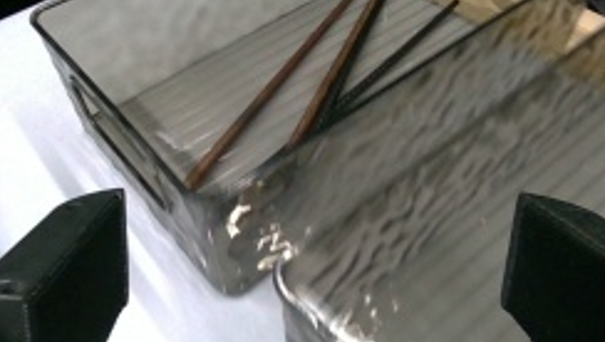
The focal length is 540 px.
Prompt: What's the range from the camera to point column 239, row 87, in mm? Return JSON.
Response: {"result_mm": 325}

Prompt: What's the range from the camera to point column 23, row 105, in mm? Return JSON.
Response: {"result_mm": 323}

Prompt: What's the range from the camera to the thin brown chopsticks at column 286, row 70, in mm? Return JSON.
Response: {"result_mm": 332}

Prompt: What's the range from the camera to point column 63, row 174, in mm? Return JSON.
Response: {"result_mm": 288}

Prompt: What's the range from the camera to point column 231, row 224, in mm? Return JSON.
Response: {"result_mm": 197}

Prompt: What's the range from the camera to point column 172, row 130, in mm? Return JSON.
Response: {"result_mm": 305}

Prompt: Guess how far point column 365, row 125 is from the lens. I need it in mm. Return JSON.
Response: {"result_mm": 218}

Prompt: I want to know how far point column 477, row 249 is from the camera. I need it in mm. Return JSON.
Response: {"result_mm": 254}

